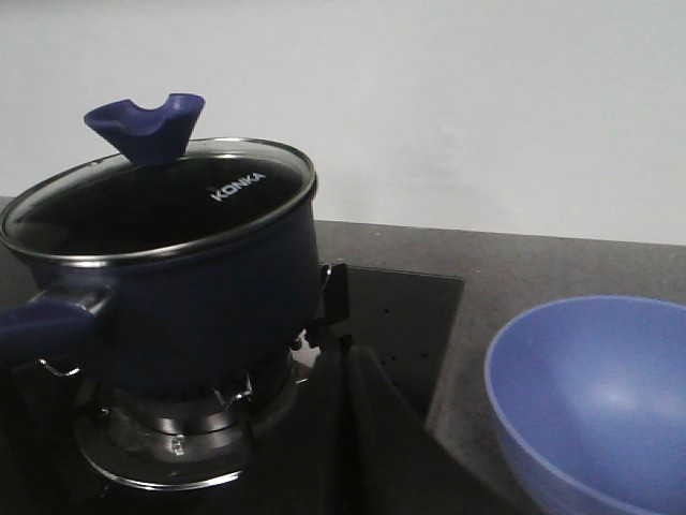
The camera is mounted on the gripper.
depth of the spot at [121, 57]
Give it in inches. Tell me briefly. The spot at [121, 57] appears at a camera distance of 22.1 inches.
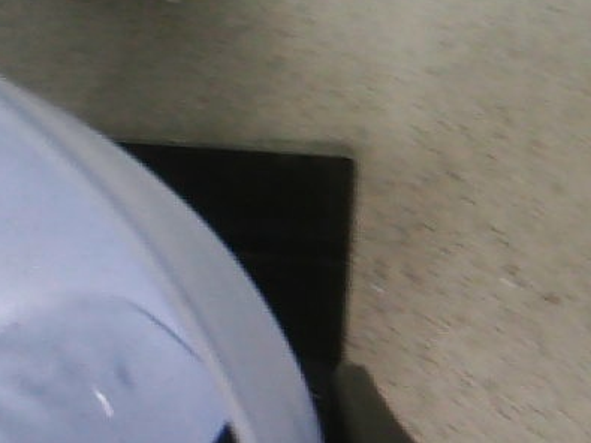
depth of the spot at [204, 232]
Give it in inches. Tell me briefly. The spot at [204, 232] appears at a camera distance of 4.9 inches.
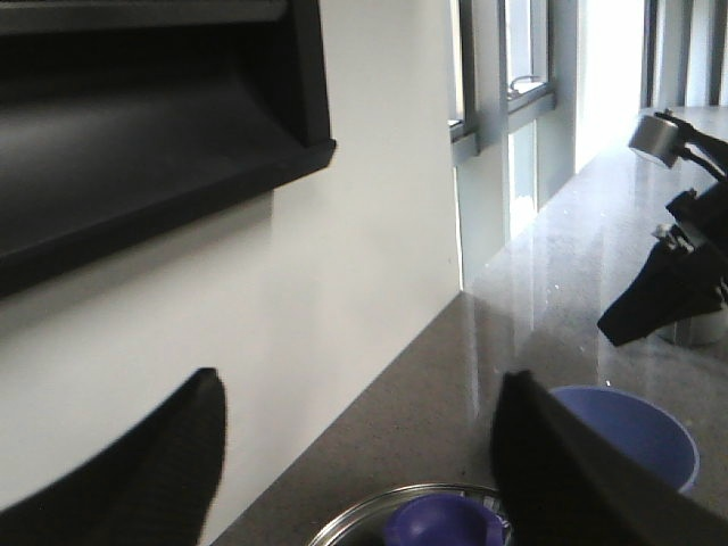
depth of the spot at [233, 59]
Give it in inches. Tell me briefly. The spot at [233, 59] appears at a camera distance of 16.9 inches.
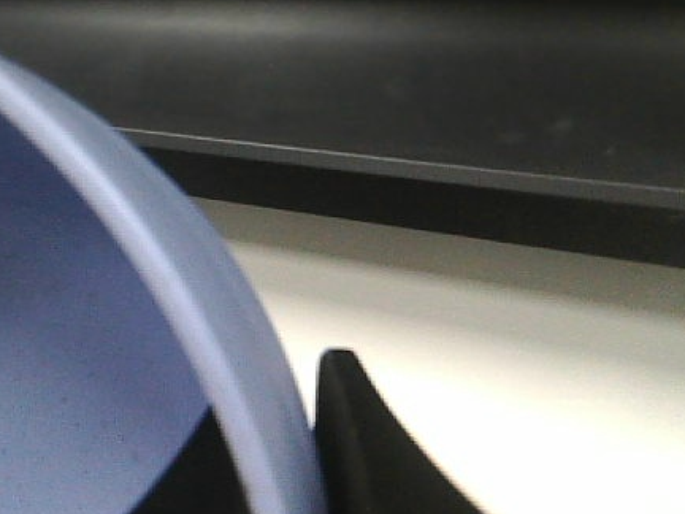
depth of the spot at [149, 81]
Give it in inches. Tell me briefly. The spot at [149, 81] appears at a camera distance of 13.2 inches.
